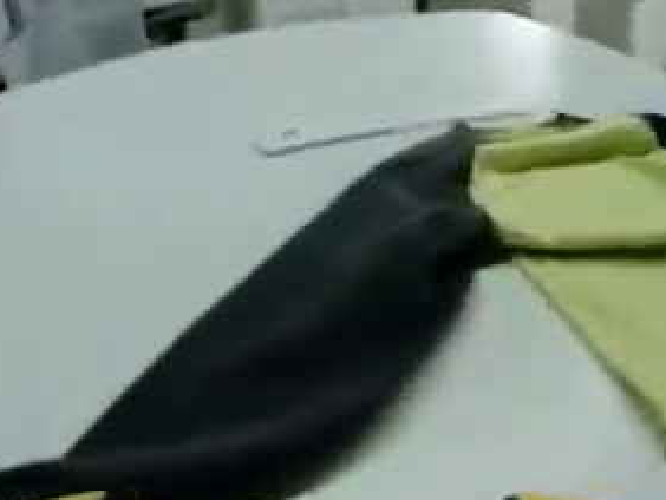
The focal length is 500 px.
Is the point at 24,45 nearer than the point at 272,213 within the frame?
No

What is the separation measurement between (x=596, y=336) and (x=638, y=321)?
0.106 ft

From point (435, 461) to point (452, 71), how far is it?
0.548 m

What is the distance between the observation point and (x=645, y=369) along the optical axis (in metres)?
0.203

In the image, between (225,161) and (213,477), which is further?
(225,161)

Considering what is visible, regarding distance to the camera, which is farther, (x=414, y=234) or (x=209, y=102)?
(x=209, y=102)

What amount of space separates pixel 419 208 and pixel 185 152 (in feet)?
0.763

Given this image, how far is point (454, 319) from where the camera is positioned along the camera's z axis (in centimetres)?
24.2

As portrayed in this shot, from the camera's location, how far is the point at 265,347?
0.224 m

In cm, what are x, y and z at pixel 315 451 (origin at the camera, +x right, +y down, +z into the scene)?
(-0.6, 7.6, 18.0)

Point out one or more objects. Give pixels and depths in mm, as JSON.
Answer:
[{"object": "garment", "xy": [641, 267], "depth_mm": 264}, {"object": "flat strip", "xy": [357, 133], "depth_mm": 439}, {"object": "table", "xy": [3, 279], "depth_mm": 287}]

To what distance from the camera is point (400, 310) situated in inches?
9.24

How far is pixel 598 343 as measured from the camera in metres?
0.219

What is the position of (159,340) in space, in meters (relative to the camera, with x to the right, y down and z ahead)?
(-0.086, 0.045, 0.237)

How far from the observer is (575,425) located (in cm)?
18.5

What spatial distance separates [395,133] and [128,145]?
25.6 cm

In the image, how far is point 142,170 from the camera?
406mm

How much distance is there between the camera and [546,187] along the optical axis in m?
0.343
